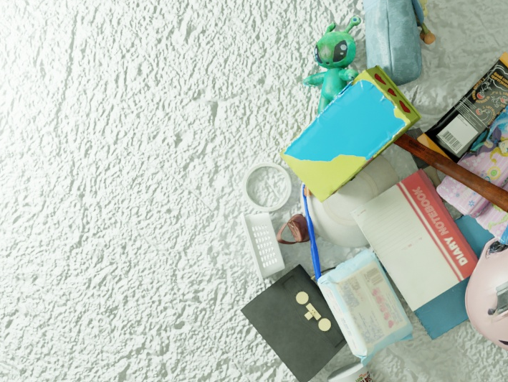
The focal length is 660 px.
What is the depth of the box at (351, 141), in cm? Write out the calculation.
Opposite edges: (297, 176), (399, 88)
Real size across the view ≈ 22.7 cm
Size in the image = √((399 − 297)² + (176 − 88)²) = 135 px
Depth = focal length × real size ÷ size in the image = 660 × 22.7 ÷ 135 = 111.0 cm
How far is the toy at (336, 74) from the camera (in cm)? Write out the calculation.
Opposite edges: (354, 16), (319, 113)
Real size across the view ≈ 18.5 cm
Size in the image = √((354 − 319)² + (113 − 16)²) = 103 px
Depth = focal length × real size ÷ size in the image = 660 × 18.5 ÷ 103 = 118.5 cm
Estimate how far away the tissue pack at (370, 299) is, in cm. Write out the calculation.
Opposite edges: (342, 262), (387, 346)
Real size across the view ≈ 17.0 cm
Size in the image = √((387 − 342)² + (346 − 262)²) = 95 px
Depth = focal length × real size ÷ size in the image = 660 × 17.0 ÷ 95 = 118.1 cm
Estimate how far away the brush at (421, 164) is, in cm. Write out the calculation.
Opposite edges: (422, 130), (434, 187)
Real size across the view ≈ 10.6 cm
Size in the image = √((434 − 422)² + (187 − 130)²) = 58 px
Depth = focal length × real size ÷ size in the image = 660 × 10.6 ÷ 58 = 120.6 cm
